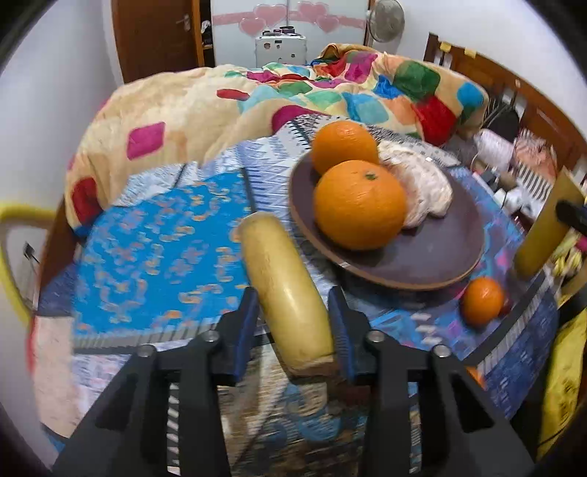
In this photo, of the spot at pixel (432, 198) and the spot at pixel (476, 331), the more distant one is the spot at pixel (432, 198).
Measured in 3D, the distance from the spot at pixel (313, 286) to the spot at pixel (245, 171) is 16.3 centimetres.
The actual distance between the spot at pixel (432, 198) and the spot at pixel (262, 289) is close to 17.6 centimetres.
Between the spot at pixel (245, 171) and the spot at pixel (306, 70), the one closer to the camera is the spot at pixel (245, 171).
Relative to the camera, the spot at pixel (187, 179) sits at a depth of 32.5 centimetres.
